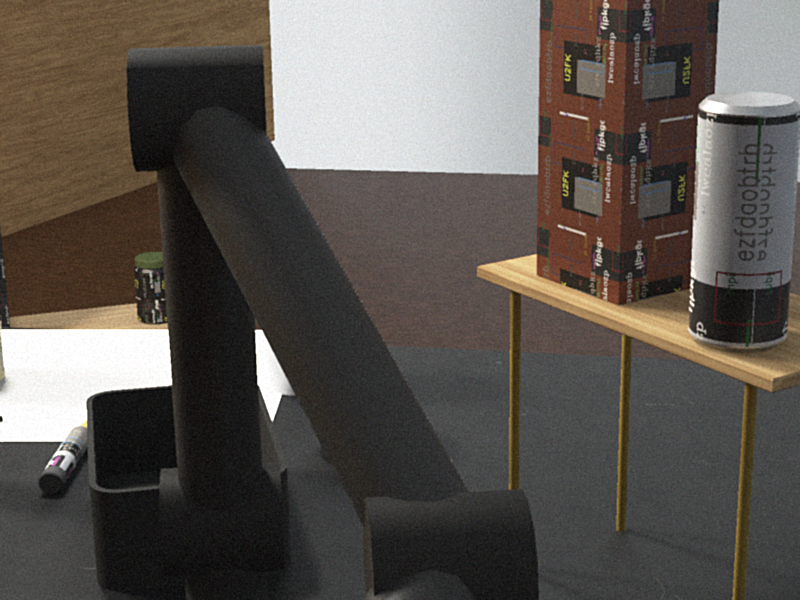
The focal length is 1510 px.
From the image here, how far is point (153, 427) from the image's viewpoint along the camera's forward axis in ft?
3.846

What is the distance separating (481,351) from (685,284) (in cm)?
53.9

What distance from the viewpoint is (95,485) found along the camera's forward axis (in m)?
0.992

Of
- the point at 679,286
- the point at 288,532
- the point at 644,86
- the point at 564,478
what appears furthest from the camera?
the point at 564,478

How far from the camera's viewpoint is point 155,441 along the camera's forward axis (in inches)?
46.29

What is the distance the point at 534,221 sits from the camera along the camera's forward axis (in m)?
5.124

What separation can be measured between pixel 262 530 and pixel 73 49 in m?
4.658

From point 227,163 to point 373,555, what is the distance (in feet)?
0.700

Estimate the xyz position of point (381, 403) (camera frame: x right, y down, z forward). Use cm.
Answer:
(-0.8, 4.4, 64.8)

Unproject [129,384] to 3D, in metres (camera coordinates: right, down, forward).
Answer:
(-0.247, 0.077, 1.377)

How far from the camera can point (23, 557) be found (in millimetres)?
1052

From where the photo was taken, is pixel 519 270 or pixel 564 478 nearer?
pixel 519 270

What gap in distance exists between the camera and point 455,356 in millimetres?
1437

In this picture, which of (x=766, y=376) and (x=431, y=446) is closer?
(x=431, y=446)

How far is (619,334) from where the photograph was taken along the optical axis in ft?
13.049

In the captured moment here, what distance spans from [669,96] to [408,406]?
0.317 m

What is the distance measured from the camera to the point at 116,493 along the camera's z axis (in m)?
0.981

